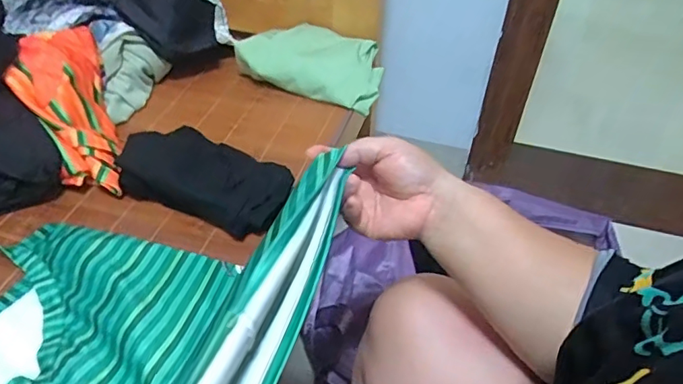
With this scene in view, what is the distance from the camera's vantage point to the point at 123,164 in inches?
25.16

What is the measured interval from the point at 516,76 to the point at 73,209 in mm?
1118

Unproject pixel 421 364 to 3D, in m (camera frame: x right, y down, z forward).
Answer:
(0.070, 0.152, 0.469)

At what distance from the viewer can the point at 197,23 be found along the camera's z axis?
2.716 ft

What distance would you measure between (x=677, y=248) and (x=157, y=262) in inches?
47.33

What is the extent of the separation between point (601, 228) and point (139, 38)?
839mm

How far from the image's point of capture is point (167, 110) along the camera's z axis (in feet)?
2.609

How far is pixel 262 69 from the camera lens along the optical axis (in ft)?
2.694

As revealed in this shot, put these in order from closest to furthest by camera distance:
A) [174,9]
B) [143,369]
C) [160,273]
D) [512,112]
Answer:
[143,369] → [160,273] → [174,9] → [512,112]

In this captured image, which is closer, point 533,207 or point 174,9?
point 174,9

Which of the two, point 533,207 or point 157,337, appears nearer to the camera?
point 157,337

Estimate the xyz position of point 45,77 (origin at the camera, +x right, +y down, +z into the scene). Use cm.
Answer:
(-38.0, -14.7, 68.2)

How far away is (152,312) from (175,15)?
18.22 inches

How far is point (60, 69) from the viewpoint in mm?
693

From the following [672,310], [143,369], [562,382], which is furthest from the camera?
[143,369]

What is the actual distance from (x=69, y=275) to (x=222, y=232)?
16.4cm

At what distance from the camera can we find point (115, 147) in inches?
26.78

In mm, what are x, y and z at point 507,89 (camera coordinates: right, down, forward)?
(438, -269, 1402)

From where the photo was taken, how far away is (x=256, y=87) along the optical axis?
839 mm

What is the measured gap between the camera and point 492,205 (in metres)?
0.441

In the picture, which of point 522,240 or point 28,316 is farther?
point 28,316

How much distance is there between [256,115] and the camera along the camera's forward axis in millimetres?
776

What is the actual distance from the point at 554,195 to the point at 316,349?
81.2 cm
